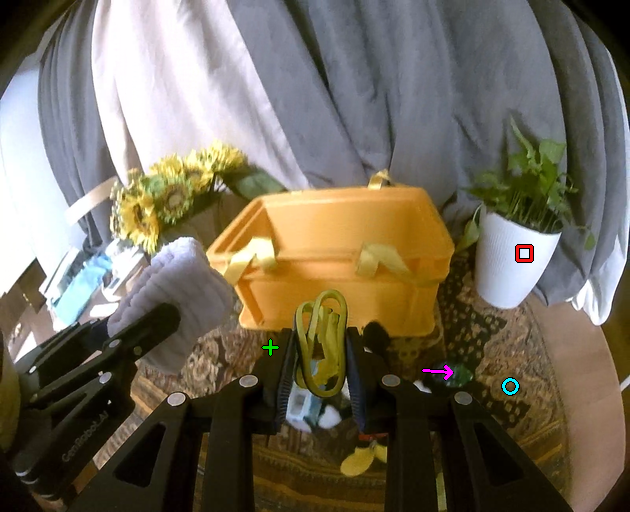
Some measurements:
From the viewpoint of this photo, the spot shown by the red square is 23 centimetres away.
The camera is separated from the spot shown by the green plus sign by 33 centimetres.
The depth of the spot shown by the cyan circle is 21 centimetres.
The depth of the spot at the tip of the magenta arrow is 21 centimetres.
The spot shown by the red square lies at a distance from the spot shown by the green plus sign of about 38 centimetres.
